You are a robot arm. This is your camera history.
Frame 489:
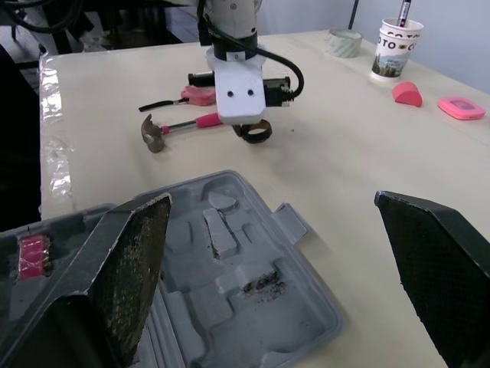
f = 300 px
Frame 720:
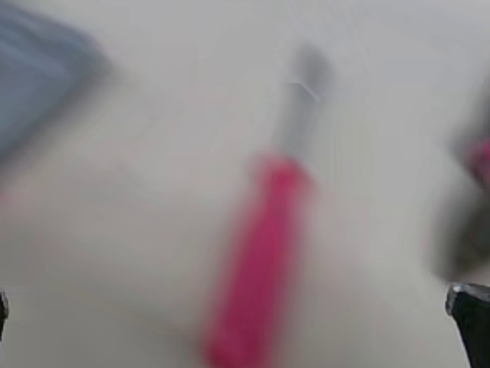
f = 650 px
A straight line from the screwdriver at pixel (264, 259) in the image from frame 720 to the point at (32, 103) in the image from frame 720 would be 11.3cm long.
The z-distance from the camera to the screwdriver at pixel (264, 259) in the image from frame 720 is 21.4cm.
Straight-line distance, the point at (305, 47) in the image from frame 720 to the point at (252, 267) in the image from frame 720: 14.2cm.
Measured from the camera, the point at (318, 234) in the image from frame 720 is 23.5cm away.
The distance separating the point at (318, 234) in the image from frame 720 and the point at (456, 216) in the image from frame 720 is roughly 5.2cm.
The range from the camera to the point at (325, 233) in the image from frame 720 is 23.6cm.
